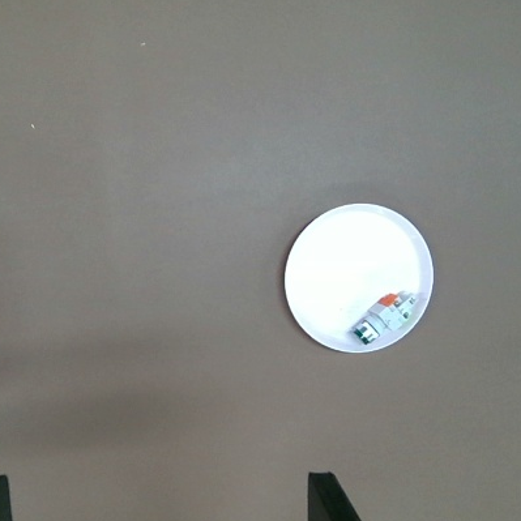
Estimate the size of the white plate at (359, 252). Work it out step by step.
Physical size ≈ 18.4 cm
Edges: (359, 204), (359, 351)
Size in pixels = 351 - 204 = 147 px
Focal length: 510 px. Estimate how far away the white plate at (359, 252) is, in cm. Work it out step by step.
Distance from the camera = focal length · physical size / size in pixels = 510 · 18.4 / 147 = 63.8 cm
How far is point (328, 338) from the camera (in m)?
0.636
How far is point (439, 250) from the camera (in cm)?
63.6
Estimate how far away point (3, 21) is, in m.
0.605
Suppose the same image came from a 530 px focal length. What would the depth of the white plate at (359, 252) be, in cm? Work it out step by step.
Distance from the camera = focal length · physical size / size in pixels = 530 · 18.4 / 147 = 66.3 cm
